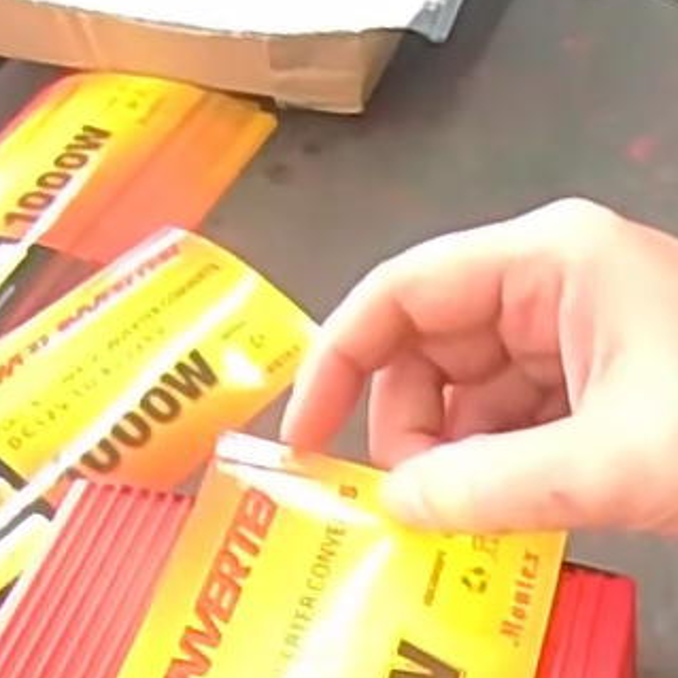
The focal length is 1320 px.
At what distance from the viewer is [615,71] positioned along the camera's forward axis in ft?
1.768

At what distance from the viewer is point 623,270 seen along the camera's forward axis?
271 mm

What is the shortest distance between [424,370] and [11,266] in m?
0.212

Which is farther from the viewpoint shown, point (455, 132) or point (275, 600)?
point (455, 132)

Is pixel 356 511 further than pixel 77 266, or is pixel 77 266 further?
pixel 77 266

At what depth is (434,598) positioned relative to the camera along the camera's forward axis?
0.279 meters

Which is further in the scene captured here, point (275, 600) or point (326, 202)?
point (326, 202)

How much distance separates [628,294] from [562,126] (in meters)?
0.266

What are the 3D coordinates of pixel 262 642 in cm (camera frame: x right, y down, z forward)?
(-1.5, 6.2, 27.3)

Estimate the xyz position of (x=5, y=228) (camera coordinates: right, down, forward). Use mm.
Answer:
(-118, -40, 481)

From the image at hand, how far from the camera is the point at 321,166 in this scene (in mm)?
516

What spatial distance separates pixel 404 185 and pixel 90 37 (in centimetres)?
14.3

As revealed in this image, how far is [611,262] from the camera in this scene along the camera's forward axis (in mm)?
273

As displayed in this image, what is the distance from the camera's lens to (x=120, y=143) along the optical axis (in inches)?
19.91

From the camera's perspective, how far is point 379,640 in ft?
0.894

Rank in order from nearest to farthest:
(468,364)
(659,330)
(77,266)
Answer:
(659,330) → (468,364) → (77,266)

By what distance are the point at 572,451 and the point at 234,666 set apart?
0.080m

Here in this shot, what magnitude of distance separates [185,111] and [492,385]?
10.31 inches

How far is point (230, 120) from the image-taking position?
0.539 metres

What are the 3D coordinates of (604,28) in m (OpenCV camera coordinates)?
(0.115, -0.135, 0.562)

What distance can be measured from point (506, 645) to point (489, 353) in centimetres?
6.6

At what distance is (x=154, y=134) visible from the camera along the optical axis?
51.5 centimetres

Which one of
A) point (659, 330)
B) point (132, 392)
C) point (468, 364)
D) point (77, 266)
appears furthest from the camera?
point (77, 266)
